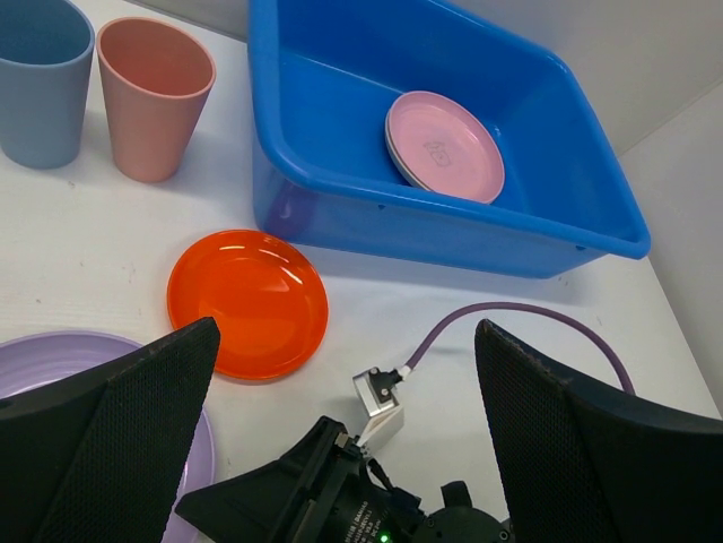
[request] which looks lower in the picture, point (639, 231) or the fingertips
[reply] The fingertips.
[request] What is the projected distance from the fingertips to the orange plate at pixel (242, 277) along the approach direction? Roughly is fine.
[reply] 19 cm.
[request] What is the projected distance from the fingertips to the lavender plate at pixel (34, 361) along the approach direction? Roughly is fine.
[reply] 7 cm.
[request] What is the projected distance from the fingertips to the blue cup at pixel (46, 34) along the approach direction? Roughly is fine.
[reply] 28 cm.
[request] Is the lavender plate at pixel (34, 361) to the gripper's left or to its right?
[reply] Left.
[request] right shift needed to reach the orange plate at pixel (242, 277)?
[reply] No.
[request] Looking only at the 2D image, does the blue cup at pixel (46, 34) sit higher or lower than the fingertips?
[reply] Higher.
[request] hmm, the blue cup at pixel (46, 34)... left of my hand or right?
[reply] Left.
